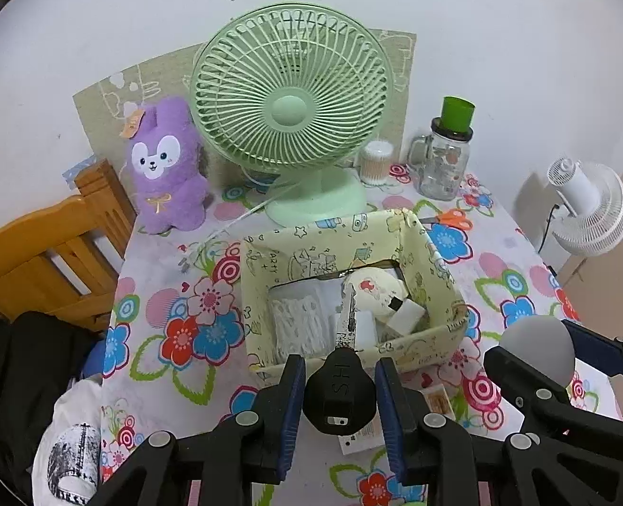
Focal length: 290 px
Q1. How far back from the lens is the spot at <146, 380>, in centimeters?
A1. 29.9 cm

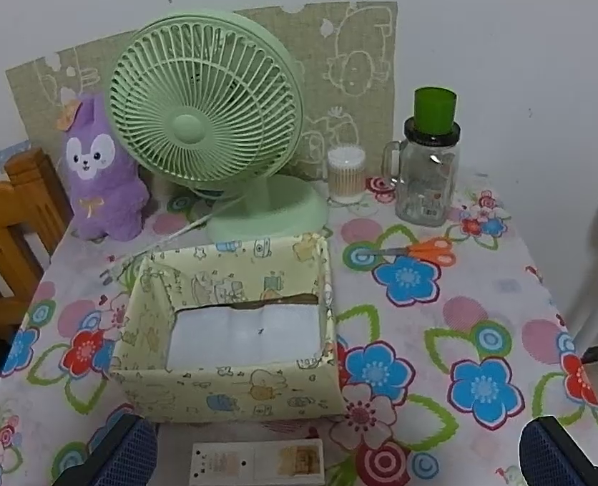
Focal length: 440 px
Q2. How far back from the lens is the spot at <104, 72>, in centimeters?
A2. 58.3 cm

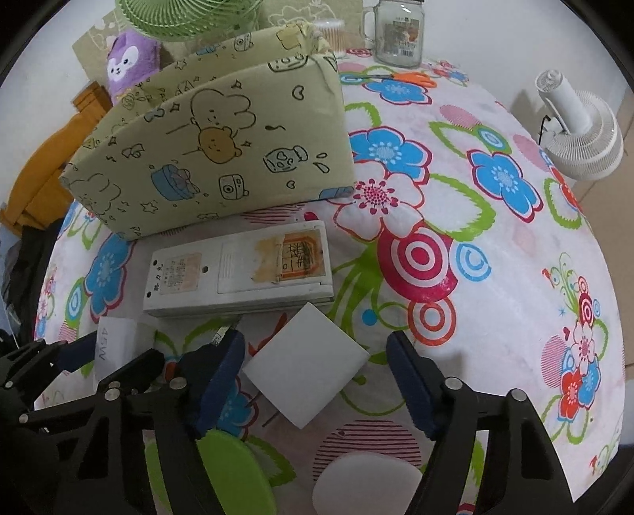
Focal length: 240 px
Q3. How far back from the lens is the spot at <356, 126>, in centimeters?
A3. 19.6 cm

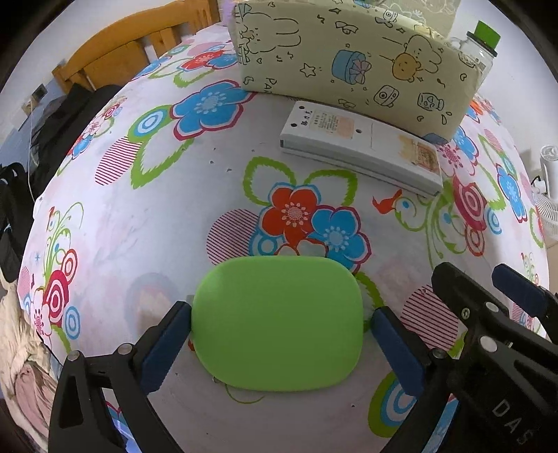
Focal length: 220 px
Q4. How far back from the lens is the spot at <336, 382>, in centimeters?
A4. 9.3 cm

